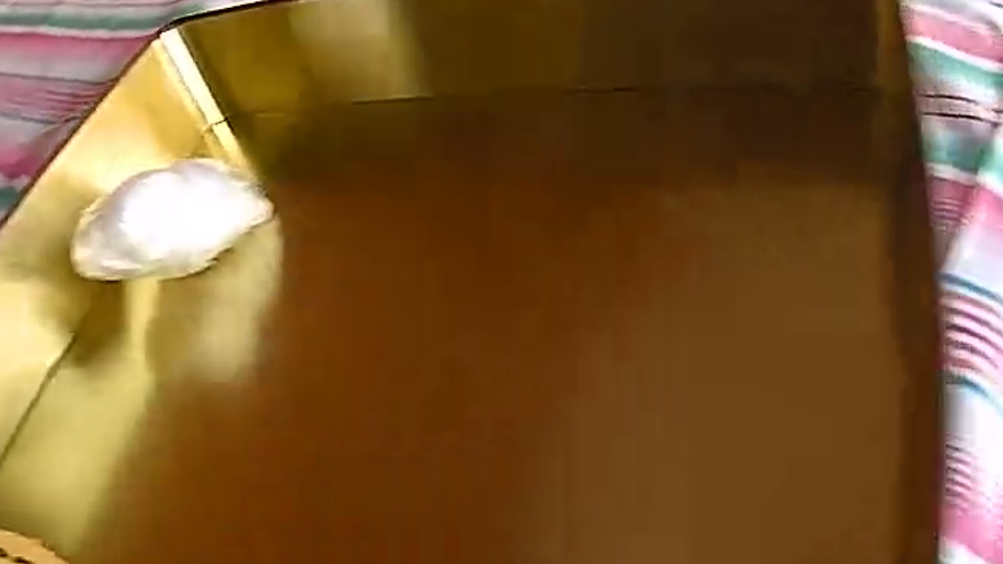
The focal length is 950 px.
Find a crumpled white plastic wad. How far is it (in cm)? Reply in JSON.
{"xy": [170, 222], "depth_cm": 29.3}
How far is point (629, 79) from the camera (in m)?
0.32
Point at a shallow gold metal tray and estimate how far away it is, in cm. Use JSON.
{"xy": [593, 45], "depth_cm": 30.9}
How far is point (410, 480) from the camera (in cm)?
24.3
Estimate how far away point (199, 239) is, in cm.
30.0
